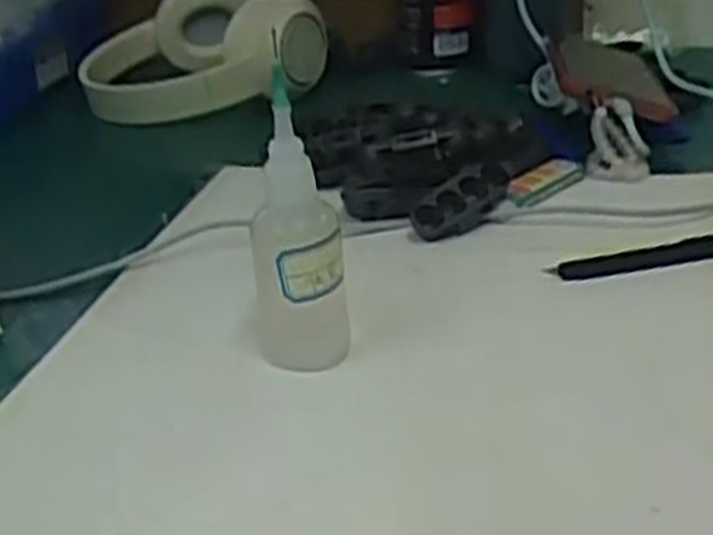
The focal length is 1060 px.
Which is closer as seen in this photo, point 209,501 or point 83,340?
point 209,501

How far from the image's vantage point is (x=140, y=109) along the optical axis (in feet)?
2.612

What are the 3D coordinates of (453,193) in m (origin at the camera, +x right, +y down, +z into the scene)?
(0.051, -0.039, 0.577)

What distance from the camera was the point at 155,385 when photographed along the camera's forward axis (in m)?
0.453

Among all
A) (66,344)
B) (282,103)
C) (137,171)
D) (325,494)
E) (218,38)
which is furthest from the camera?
(218,38)

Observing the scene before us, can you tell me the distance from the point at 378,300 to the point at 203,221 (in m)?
0.121

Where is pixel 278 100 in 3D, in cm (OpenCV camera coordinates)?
(-3.1, -6.6, 42.9)

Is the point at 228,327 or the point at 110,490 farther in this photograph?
the point at 228,327

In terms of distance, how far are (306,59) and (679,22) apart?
34.9 centimetres

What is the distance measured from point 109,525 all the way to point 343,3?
0.632 m

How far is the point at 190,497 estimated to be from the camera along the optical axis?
38.7 centimetres

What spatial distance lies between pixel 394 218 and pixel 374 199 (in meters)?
0.015

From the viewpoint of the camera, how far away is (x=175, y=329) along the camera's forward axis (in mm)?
495

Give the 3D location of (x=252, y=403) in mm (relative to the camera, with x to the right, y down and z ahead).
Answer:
(-44, 57, 439)

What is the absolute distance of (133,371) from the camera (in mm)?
462

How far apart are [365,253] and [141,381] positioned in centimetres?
15.5

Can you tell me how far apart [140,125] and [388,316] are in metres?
0.375

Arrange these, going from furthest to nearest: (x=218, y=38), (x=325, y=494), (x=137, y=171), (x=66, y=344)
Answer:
(x=218, y=38) > (x=137, y=171) > (x=66, y=344) > (x=325, y=494)

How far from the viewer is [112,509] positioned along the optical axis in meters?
0.381

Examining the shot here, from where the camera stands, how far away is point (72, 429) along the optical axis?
0.419 metres

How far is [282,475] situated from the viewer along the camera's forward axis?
394mm

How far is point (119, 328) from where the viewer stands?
0.494 metres

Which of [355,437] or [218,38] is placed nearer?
[355,437]
